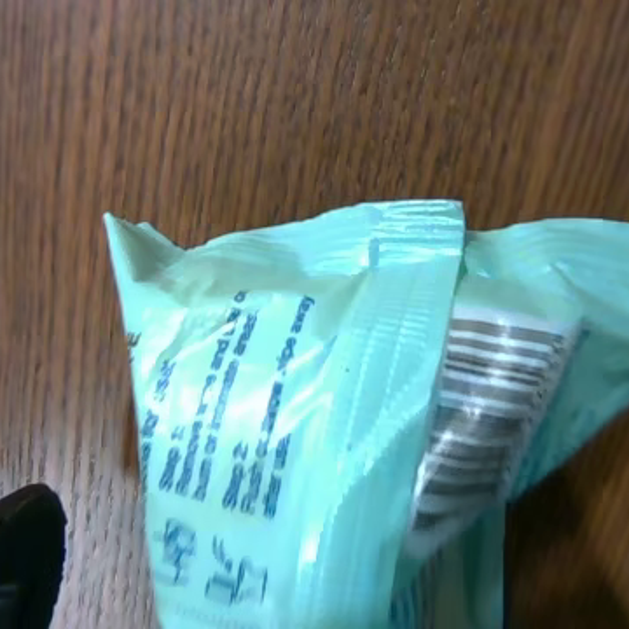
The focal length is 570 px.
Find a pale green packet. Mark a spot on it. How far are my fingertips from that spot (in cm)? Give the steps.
Where the fingertips would meet: pixel (374, 517), depth ≈ 9.5 cm
Pale green packet: pixel (287, 317), depth ≈ 6.6 cm
Forward = object depth - fingertip depth = 6.6 - 9.5 = -2.9 cm
Right of the fingertips ≈ -1.0 cm
Down from the fingertips ≈ -3.4 cm
Distance = sqrt(forward^2 + right^2 + down^2) = sqrt((-2.9)^2 + (-1.0)^2 + (-3.4)^2) = 4.6 cm
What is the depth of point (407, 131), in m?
0.094
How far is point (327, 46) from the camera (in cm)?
9.2
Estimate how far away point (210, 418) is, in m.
0.063
